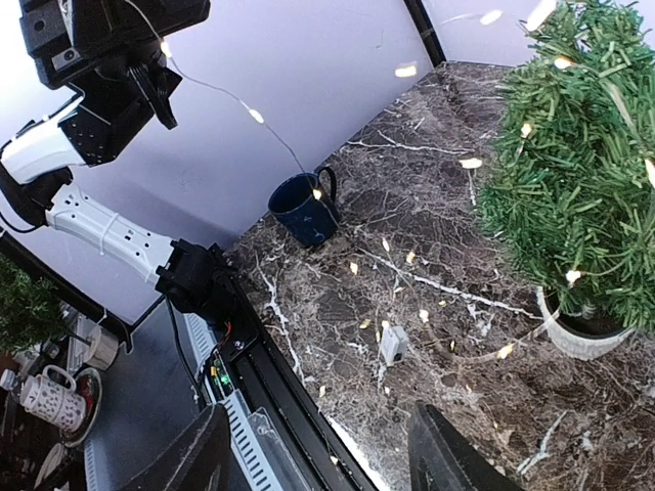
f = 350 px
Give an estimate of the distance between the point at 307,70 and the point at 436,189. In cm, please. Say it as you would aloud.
thirty-eight centimetres
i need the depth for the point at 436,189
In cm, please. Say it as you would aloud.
fifty centimetres
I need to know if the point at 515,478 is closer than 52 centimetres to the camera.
yes
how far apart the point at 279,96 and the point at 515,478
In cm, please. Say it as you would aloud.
seventy-two centimetres
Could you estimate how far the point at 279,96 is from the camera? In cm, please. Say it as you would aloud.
sixty-seven centimetres
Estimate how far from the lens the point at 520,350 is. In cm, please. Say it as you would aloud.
thirty centimetres
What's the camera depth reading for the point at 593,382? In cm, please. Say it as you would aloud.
twenty-four centimetres
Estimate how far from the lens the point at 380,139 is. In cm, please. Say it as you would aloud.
sixty-six centimetres
